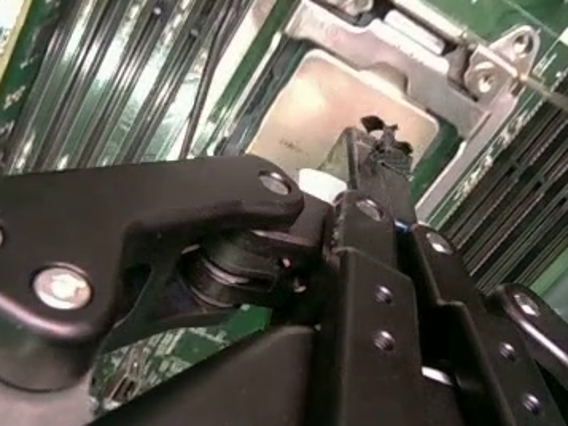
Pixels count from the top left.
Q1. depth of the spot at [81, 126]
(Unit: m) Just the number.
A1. 0.172

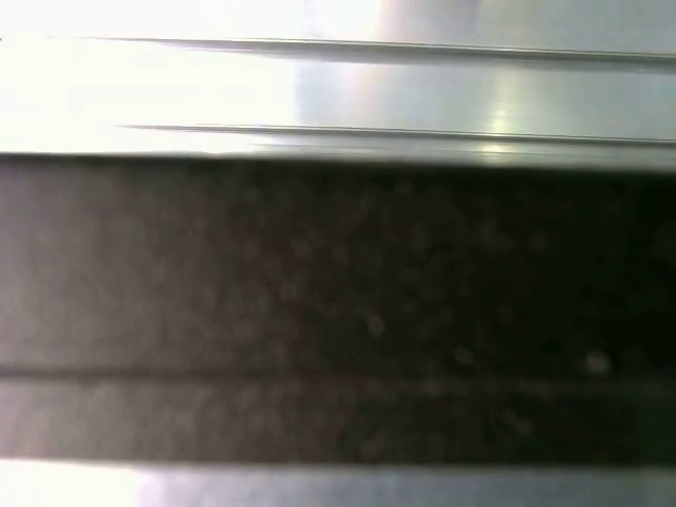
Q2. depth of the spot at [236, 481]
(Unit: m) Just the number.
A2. 0.159

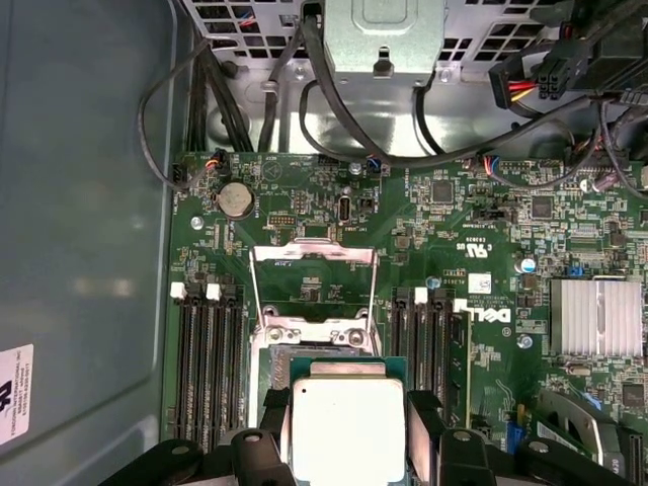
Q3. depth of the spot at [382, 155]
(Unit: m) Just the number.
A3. 0.215

